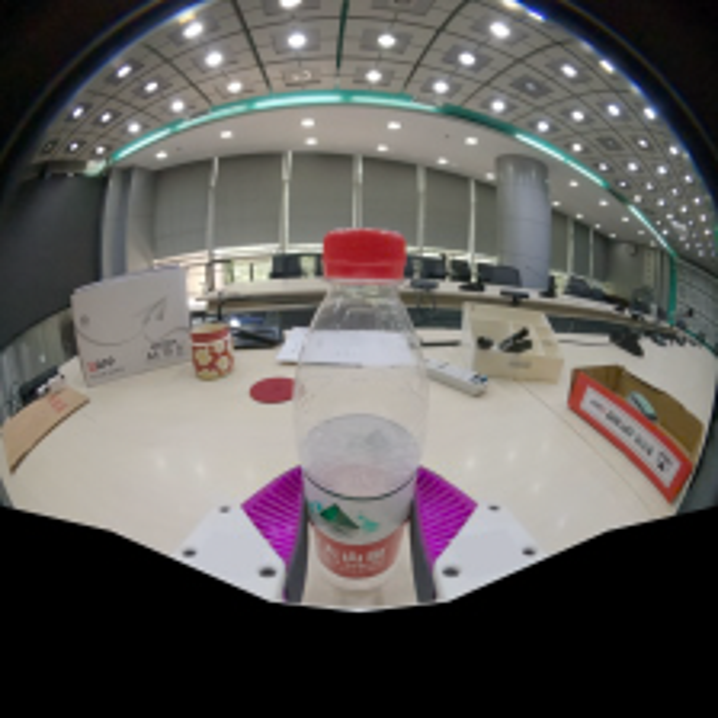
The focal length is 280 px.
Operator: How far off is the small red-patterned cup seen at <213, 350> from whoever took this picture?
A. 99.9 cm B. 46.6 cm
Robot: B.
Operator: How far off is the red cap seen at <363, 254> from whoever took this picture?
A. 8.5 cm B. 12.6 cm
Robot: A.
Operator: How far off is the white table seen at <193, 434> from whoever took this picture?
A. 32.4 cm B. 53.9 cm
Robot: A.
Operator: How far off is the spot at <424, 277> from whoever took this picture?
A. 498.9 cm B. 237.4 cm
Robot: A.
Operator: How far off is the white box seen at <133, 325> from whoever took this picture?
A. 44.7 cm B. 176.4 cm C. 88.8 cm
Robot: A.
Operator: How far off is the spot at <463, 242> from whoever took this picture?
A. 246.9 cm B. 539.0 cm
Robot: B.
